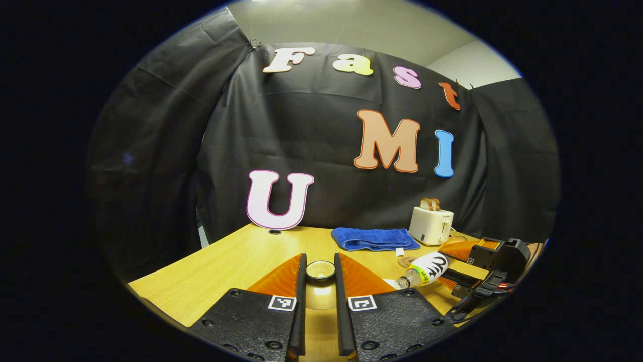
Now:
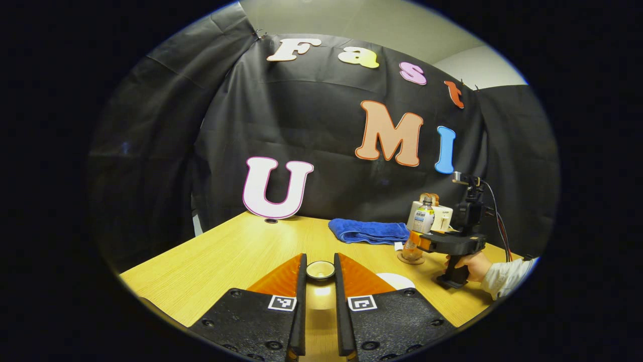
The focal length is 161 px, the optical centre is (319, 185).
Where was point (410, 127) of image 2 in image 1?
[407, 133]
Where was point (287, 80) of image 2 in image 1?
[284, 92]
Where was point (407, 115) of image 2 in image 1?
[404, 122]
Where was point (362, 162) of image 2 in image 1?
[362, 172]
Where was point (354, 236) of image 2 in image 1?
[355, 244]
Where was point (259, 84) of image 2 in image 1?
[257, 97]
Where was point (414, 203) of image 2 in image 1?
[415, 209]
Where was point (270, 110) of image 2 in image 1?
[269, 123]
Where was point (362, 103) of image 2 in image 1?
[359, 113]
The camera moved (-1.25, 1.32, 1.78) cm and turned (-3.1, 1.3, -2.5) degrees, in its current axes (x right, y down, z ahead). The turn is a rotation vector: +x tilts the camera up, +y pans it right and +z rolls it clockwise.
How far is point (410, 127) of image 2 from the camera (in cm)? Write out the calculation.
Same point in image 1: (407, 133)
Lens distortion: too large to triangulate
Depth by eye ≈ 65.5 cm
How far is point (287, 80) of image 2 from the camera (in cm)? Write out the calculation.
Same point in image 1: (284, 92)
Lens distortion: too large to triangulate
Depth by eye ≈ 64.3 cm
